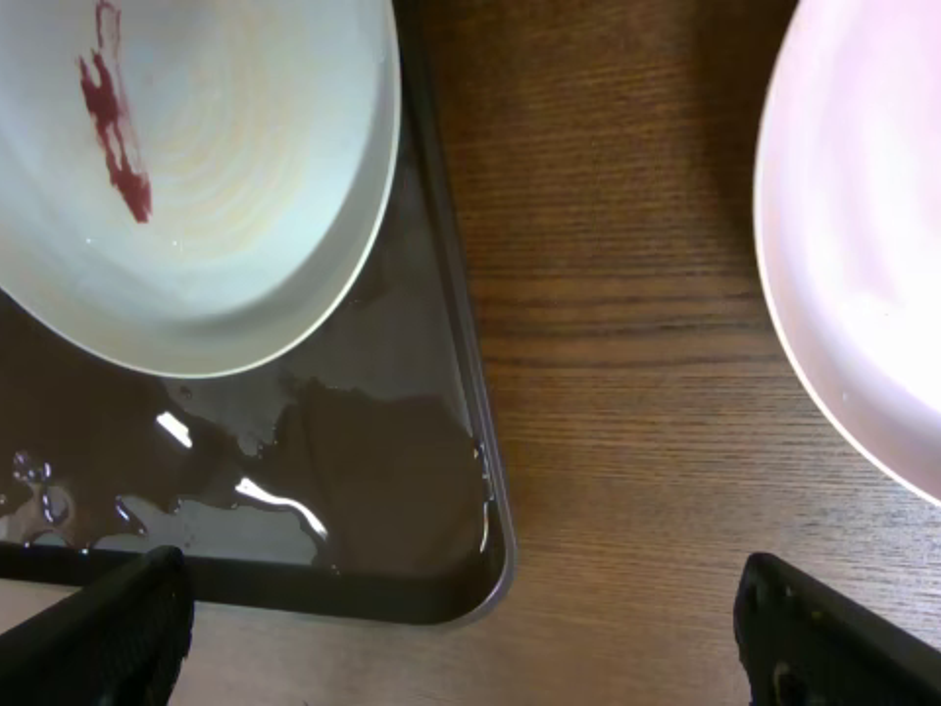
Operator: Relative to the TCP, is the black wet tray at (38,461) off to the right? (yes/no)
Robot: no
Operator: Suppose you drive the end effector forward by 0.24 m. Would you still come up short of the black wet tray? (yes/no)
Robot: no
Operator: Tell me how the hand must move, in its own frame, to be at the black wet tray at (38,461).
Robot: left by 0.200 m, then down by 0.100 m, then forward by 0.175 m
